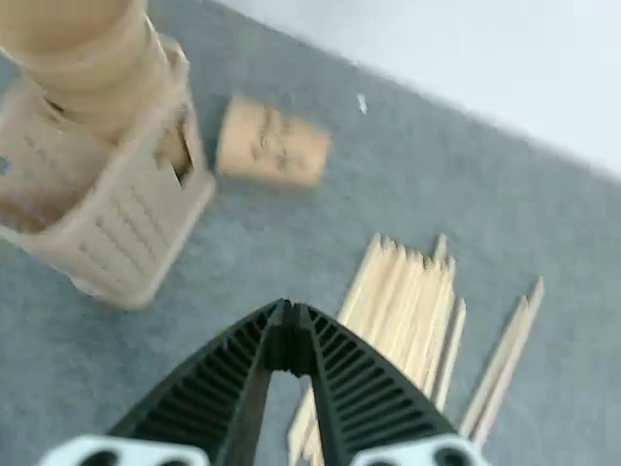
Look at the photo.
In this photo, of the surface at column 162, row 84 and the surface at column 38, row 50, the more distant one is the surface at column 162, row 84.
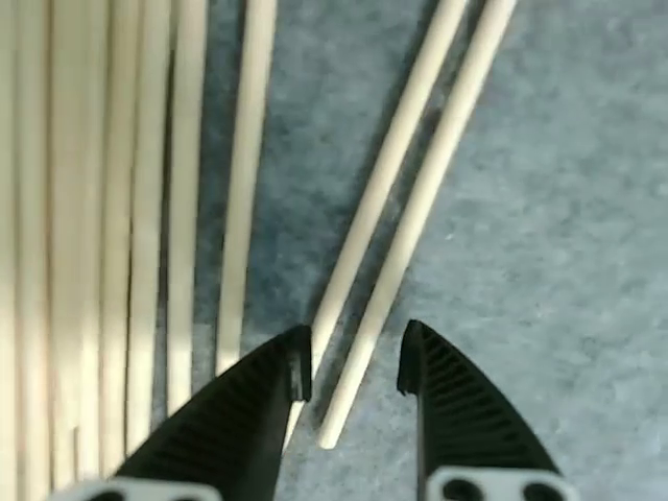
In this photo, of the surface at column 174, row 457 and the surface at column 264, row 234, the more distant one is the surface at column 264, row 234.
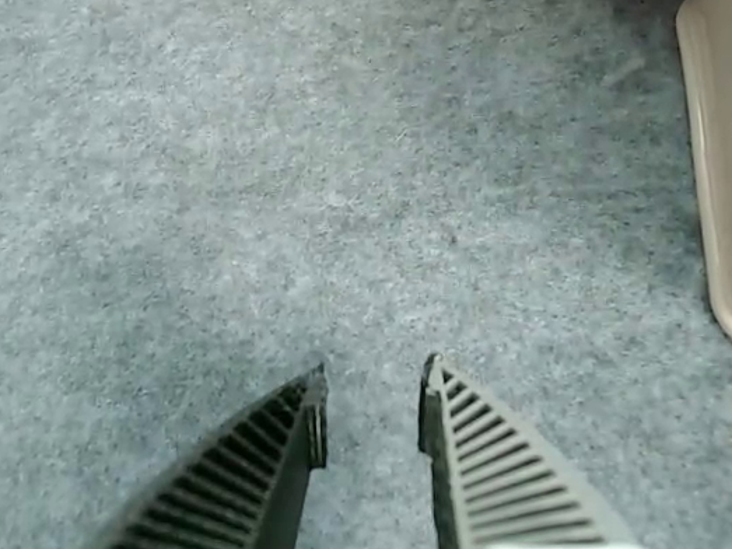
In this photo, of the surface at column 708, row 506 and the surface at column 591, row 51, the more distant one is the surface at column 591, row 51.
